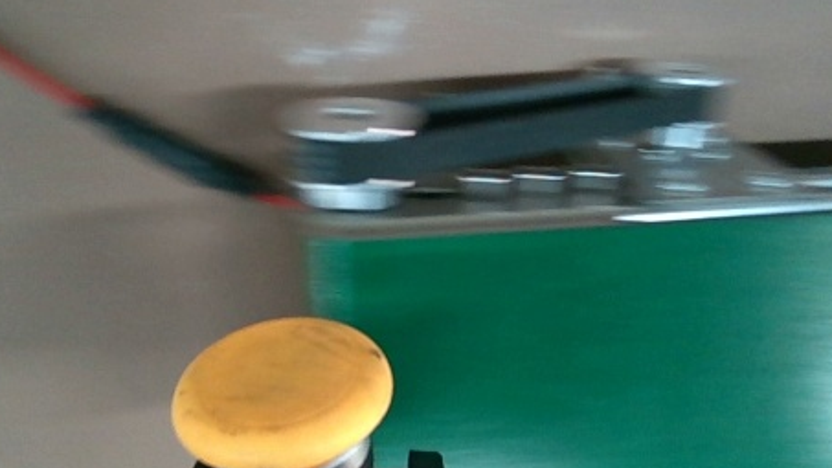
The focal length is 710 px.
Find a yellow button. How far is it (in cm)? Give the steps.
Pixel: (287, 391)
Edges: (186, 445), (379, 349)
Apparent span = sqrt((379 - 186)^2 + (445 - 349)^2) = 216 px
Actual span: about 3.7 cm
Depth = focal length * actual span / apparent span = 710 * 3.7 / 216 = 12.2 cm
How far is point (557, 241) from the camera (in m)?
0.180
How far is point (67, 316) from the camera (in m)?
0.250
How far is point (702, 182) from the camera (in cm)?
19.3
